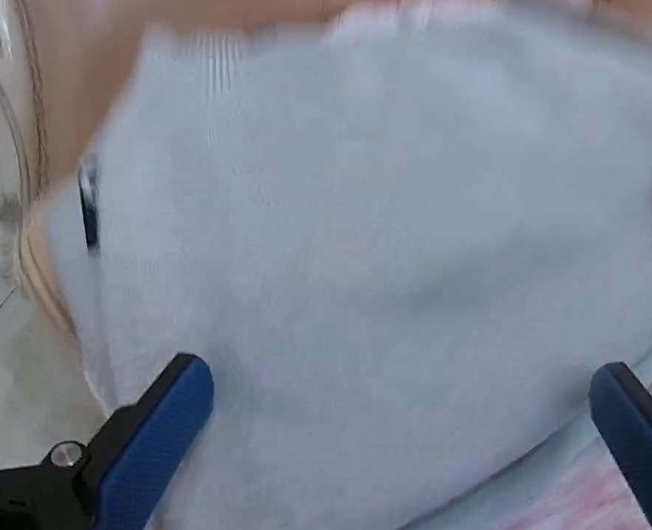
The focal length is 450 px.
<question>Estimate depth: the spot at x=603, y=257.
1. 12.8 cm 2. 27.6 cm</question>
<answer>1</answer>
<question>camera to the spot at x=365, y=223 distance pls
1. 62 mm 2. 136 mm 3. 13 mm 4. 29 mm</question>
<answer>2</answer>
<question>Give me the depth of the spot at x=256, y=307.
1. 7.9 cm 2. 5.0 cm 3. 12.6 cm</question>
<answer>3</answer>
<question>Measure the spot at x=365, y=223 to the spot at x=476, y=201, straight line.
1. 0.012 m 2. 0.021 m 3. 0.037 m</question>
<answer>3</answer>
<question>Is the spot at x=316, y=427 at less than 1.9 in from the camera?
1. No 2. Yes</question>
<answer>1</answer>
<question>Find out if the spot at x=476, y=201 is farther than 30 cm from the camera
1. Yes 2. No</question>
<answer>2</answer>
